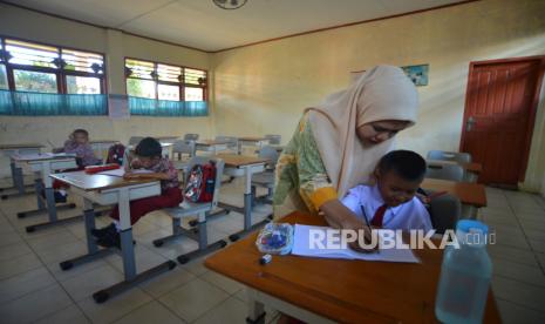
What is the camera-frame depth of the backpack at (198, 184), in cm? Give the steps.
Edge pixels: (200, 163), (200, 203)
Real span across the view ≈ 31.9 cm
Apparent span = 203 − 163 = 40 px
Focal length ≈ 270 px
Distance from the camera = focal length × real span ÷ apparent span = 270 × 31.9 ÷ 40 = 215.3 cm
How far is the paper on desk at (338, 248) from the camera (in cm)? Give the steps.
Edge pixels: (291, 250), (418, 258)
Real span across the view ≈ 34.0 cm
Apparent span = √((418 − 291)² + (258 − 250)²) = 127 px
Distance from the camera = focal length × real span ÷ apparent span = 270 × 34.0 ÷ 127 = 72.3 cm
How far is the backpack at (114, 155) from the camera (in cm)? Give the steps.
Edge pixels: (117, 143), (114, 163)
Real span across the view ≈ 28.2 cm
Apparent span = √((117 − 114)² + (163 − 143)²) = 20 px
Distance from the camera = focal length × real span ÷ apparent span = 270 × 28.2 ÷ 20 = 380.7 cm
